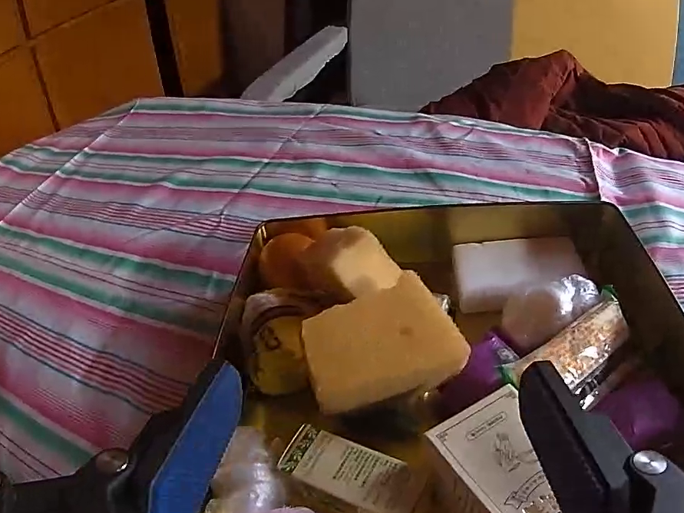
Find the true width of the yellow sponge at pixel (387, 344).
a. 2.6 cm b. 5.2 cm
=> b
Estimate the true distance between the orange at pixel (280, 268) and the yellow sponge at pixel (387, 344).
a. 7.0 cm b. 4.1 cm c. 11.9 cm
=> c
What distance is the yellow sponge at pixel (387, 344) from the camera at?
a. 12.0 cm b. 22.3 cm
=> b
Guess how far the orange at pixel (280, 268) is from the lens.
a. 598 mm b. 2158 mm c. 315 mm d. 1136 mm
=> c
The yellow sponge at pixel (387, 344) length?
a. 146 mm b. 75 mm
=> b
